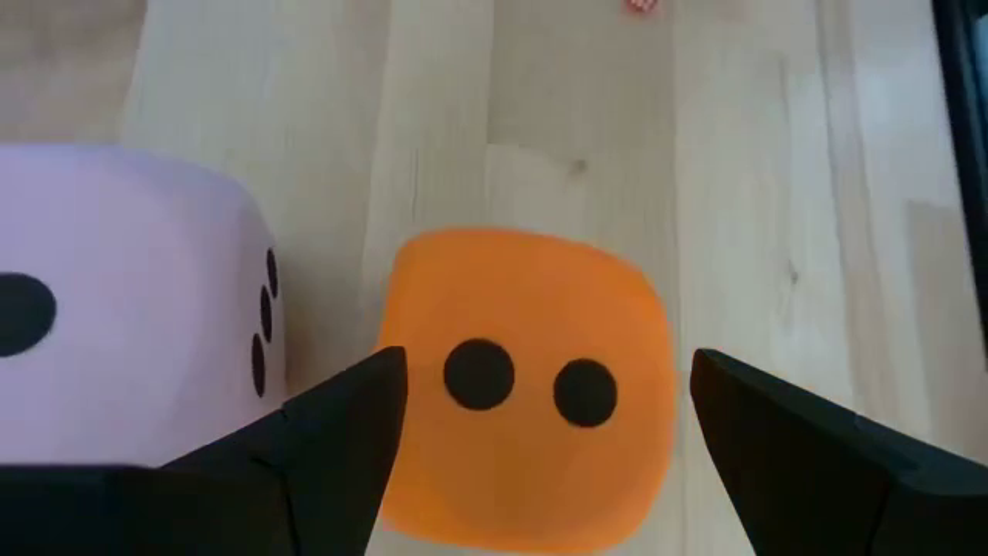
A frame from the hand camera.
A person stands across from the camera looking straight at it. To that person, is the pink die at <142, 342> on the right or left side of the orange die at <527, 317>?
right
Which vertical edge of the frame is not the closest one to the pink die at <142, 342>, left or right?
right
